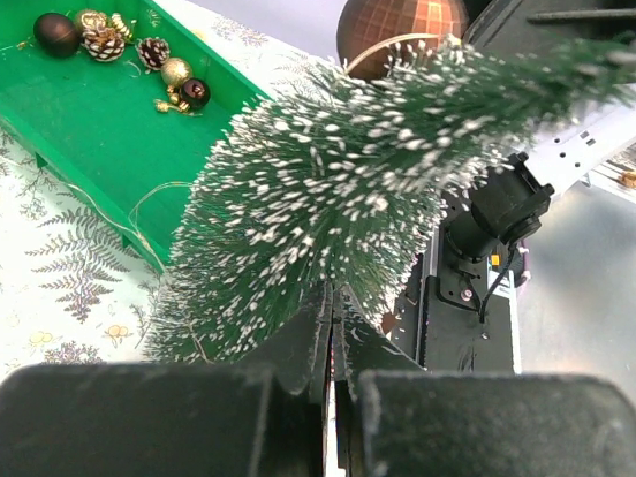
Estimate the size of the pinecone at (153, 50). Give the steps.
Physical size ~ 3.6 cm
Edge pixels: (147, 38), (161, 65)
Size in the image = sqrt((161 - 147)**2 + (65 - 38)**2) = 30 px
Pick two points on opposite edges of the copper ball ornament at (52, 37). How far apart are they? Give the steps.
Physical size ~ 4.5 cm
Edge pixels: (41, 45), (74, 24)
Size in the image = sqrt((74 - 41)**2 + (45 - 24)**2) = 39 px
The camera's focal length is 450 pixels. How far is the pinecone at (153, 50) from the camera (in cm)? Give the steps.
Distance = focal length * physical size / size in the image = 450 * 3.6 / 30 = 54.0 cm
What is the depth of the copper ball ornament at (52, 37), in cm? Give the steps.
Distance = focal length * physical size / size in the image = 450 * 4.5 / 39 = 51.9 cm
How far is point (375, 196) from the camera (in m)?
0.137
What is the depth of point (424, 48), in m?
0.143
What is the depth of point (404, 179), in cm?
13.1
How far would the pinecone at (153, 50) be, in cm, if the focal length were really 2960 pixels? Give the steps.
Distance = focal length * physical size / size in the image = 2960 * 3.6 / 30 = 355.2 cm
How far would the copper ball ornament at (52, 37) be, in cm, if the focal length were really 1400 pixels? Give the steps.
Distance = focal length * physical size / size in the image = 1400 * 4.5 / 39 = 161.5 cm
